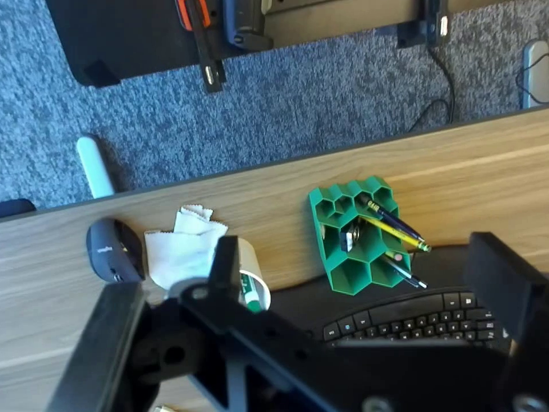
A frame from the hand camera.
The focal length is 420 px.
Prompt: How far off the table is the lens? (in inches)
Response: 20.9 in

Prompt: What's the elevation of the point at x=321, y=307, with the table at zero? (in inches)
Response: 0.9 in

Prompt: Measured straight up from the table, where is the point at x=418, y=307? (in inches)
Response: 1.4 in

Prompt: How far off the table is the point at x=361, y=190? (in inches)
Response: 1.7 in

